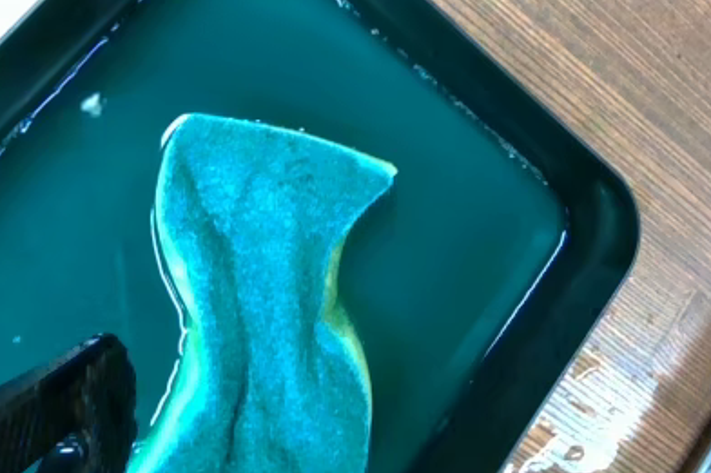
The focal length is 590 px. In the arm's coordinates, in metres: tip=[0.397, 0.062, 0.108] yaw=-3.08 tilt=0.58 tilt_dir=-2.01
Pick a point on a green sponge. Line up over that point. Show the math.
Green sponge: at (267, 191)
Going straight down, the gripper lands at: (337, 281)
Error right in the picture ≈ -0.020 m
Error up in the picture ≈ 0.027 m
Picture right, in the arm's axes = (cos(yaw), sin(yaw)) = (cos(-3.08), sin(-3.08)) = (-0.998, -0.062)
Picture up, in the arm's axes = (-sin(yaw), cos(yaw)) = (0.062, -0.998)
Move = error right × picture right + error up × picture up = -0.020 × (-0.998, -0.062) + 0.027 × (0.062, -0.998) = (0.022, -0.026) m
Target = tip + move = (0.397, 0.062) + (0.022, -0.026) = (0.419, 0.036) m
Distance to move = √(0.022² + (-0.026)²) = 0.034 m
Lined up already (within 0.02 m)? 0.034 ≥ 0.02, so no
